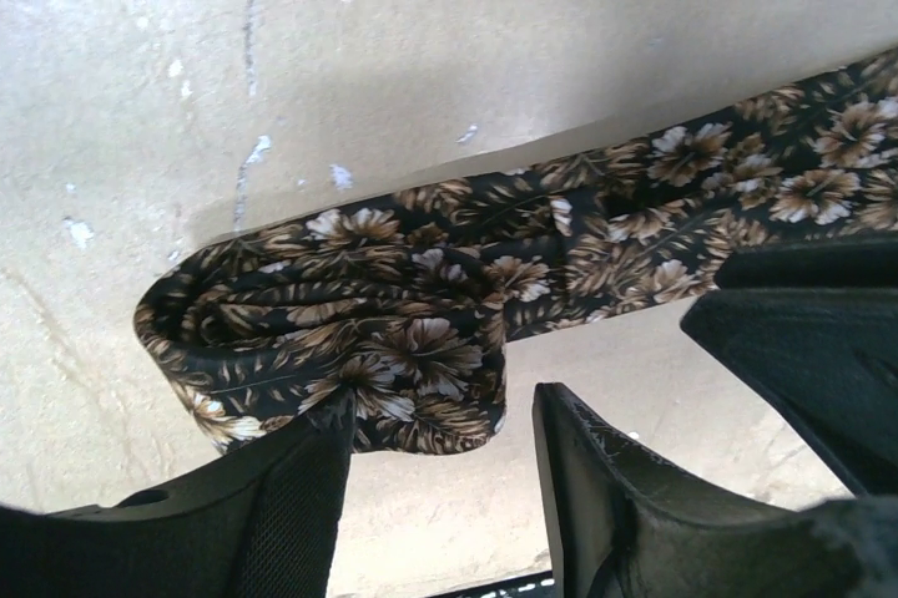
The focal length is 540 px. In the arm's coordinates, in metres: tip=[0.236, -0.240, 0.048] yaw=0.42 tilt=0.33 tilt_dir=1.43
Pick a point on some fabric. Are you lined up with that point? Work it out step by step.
Fabric: pixel (359, 305)
Where the gripper would land: (455, 394)
Offset right in the image ≈ -0.023 m
Offset up in the image ≈ 0.025 m
Image right, in the arm's axes = (cos(yaw), sin(yaw)) = (cos(0.42), sin(0.42)) = (0.913, 0.408)
Image up, in the arm's axes = (-sin(yaw), cos(yaw)) = (-0.408, 0.913)
Move = offset right × image right + offset up × image up = -0.023 × (0.913, 0.408) + 0.025 × (-0.408, 0.913) = (-0.031, 0.013) m
Goal = tip + move = (0.236, -0.240) + (-0.031, 0.013) = (0.205, -0.227) m
Distance to move = √((-0.031)² + 0.013²) = 0.034 m
Lined up (within 0.02 m)? 0.034 ≥ 0.02, so no
